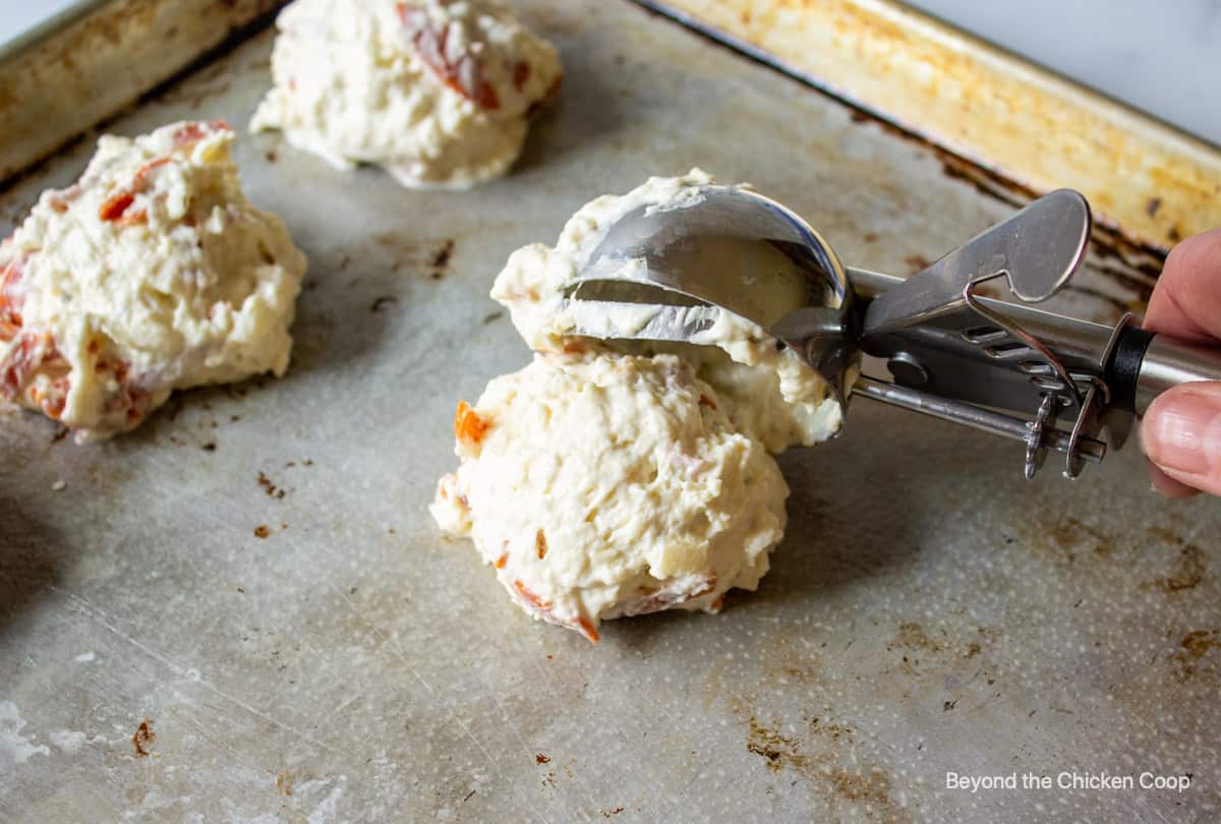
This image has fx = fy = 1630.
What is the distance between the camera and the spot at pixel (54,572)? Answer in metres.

Maybe 0.331 metres.

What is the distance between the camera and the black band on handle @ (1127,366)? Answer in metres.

Maybe 0.284 metres.

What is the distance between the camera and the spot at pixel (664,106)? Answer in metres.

Maybe 0.411 metres.

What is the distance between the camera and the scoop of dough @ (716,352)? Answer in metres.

Maybe 0.323 metres.

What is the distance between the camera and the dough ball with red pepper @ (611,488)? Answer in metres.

Maybe 0.304 metres.

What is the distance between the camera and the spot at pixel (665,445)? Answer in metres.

Maybe 0.305 metres.

